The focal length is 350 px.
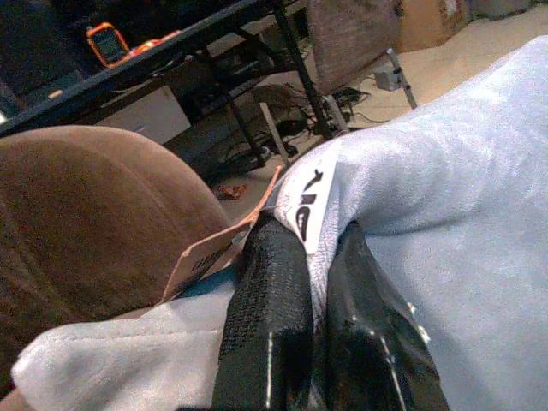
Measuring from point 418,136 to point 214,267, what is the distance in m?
0.075

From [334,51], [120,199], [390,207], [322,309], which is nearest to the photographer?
[322,309]

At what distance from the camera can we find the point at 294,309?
0.062 metres

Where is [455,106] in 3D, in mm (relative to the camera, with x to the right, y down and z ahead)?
(75, -42, 143)

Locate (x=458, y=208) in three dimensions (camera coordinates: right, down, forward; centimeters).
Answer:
(5.9, 0.0, 11.1)

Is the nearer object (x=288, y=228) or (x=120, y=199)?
(x=288, y=228)

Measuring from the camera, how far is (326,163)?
0.082m

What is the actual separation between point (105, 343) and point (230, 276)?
3.4 cm

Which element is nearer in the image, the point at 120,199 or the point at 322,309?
the point at 322,309

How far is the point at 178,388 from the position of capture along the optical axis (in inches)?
3.12

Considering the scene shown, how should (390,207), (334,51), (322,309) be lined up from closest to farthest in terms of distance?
1. (322,309)
2. (390,207)
3. (334,51)

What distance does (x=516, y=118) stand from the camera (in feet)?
0.446

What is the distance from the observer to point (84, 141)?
510 mm

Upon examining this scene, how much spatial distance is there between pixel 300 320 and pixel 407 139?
0.224ft

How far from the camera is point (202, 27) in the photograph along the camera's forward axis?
848 millimetres

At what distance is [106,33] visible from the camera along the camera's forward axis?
2.625ft

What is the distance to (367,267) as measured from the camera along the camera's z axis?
0.070m

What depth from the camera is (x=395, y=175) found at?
92mm

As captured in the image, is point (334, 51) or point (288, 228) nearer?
point (288, 228)

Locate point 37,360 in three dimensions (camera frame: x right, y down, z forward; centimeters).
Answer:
(-4.2, 2.7, 6.1)

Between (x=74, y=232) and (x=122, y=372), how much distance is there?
0.510 meters

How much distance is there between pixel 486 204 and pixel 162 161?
43.9cm

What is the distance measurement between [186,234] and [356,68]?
89.2cm
